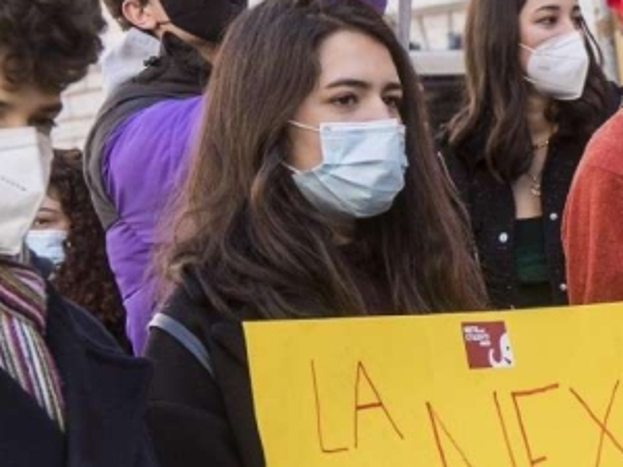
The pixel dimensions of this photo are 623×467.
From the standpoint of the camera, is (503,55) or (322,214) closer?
(322,214)

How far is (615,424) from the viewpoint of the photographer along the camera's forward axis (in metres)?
3.06

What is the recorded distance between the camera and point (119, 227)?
4.40 meters

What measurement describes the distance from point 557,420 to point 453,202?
591mm

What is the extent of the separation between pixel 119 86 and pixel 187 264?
67.1 inches

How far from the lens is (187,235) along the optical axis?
307 cm

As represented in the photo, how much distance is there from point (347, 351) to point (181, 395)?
219 mm

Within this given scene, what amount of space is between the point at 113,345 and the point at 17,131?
0.30 m

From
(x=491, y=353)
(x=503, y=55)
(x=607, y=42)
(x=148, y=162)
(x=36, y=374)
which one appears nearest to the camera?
(x=36, y=374)

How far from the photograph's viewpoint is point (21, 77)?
8.10 feet

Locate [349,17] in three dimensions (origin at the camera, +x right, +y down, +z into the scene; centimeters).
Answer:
(5, -31, 316)

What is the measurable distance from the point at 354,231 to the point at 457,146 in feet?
6.27

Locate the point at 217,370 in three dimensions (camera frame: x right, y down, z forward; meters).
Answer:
(-0.12, 0.18, 2.84)

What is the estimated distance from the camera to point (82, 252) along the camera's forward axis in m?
5.66

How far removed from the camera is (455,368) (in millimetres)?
2927

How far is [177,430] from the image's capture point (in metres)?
2.78

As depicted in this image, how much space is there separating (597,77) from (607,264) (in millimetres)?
1889

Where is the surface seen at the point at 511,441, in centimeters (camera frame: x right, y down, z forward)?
(27, 28, 295)

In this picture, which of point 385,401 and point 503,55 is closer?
point 385,401

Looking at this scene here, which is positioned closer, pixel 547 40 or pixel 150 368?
pixel 150 368

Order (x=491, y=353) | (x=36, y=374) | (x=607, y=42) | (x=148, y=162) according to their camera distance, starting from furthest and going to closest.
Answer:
(x=607, y=42) → (x=148, y=162) → (x=491, y=353) → (x=36, y=374)

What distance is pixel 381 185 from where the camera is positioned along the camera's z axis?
3.05m

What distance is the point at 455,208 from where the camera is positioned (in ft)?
11.8
